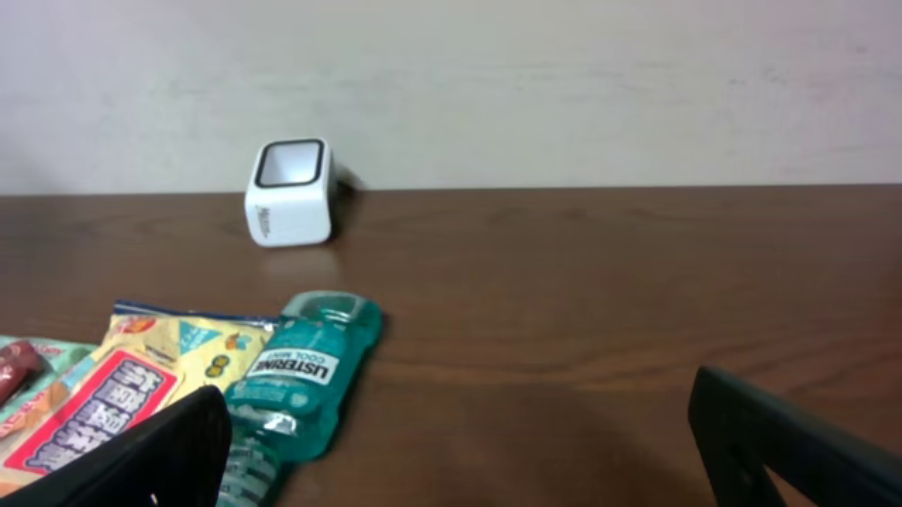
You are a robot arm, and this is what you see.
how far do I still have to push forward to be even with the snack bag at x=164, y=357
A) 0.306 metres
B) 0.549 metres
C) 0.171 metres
C) 0.171 metres
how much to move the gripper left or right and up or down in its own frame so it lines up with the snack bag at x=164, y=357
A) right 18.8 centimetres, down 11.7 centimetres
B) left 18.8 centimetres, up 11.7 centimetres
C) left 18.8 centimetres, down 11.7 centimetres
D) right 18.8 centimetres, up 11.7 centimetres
C) left 18.8 centimetres, down 11.7 centimetres
